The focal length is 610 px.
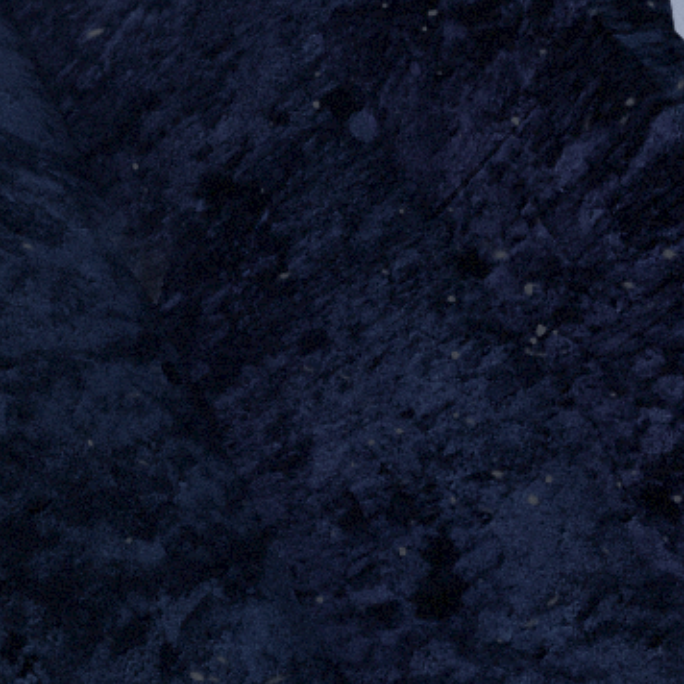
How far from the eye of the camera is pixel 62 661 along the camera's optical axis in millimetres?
2492

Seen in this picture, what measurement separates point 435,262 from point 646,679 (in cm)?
241

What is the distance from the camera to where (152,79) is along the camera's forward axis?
4.47m

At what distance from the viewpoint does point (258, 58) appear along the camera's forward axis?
4.12 m

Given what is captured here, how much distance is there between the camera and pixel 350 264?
3.84 m

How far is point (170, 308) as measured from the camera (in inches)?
172

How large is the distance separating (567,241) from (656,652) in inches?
83.0

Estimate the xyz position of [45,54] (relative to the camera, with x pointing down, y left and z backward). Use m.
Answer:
(-2.36, 2.42, -4.92)

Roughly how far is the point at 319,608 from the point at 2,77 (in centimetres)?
423

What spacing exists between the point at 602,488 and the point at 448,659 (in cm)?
130

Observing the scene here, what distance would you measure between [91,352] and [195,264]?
40.2 inches

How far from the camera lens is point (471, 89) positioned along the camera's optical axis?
10.0 feet

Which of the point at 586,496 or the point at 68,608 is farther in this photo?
the point at 586,496

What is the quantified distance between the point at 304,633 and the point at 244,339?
181 cm

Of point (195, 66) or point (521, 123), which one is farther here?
point (195, 66)

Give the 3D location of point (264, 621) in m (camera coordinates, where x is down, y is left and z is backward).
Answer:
(1.52, 0.42, -3.56)

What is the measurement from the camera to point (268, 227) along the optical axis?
160 inches

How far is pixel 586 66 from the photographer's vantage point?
2.55 m

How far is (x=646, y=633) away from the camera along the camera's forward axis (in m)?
3.19

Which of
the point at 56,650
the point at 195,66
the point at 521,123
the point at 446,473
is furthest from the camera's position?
the point at 195,66

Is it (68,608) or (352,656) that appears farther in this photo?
(352,656)

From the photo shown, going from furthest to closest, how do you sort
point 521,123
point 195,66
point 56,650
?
point 195,66
point 521,123
point 56,650

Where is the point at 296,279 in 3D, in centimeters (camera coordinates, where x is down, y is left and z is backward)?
(-42, 29, -398)
